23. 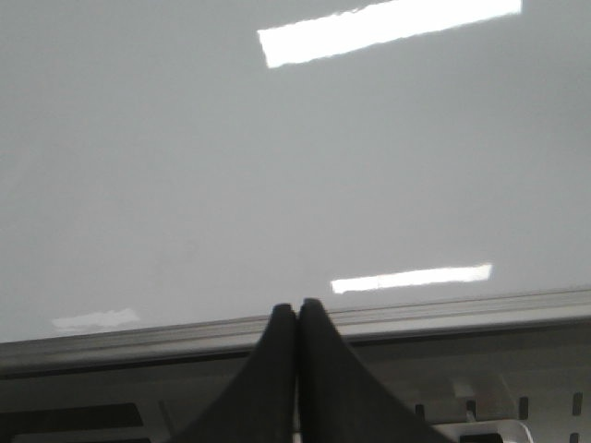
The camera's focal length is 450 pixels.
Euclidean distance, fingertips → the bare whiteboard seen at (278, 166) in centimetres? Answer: 21.1cm.
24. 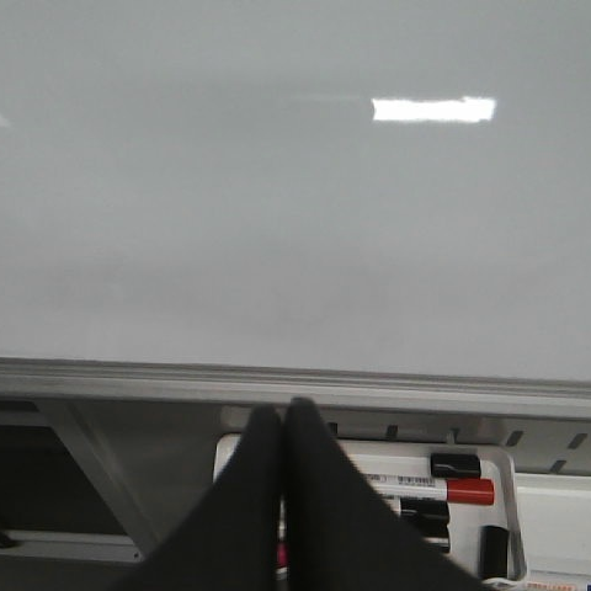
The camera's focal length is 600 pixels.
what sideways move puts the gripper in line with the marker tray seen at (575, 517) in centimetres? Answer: Right by 19.9cm.
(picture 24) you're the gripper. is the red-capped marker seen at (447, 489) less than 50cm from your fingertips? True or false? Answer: True.
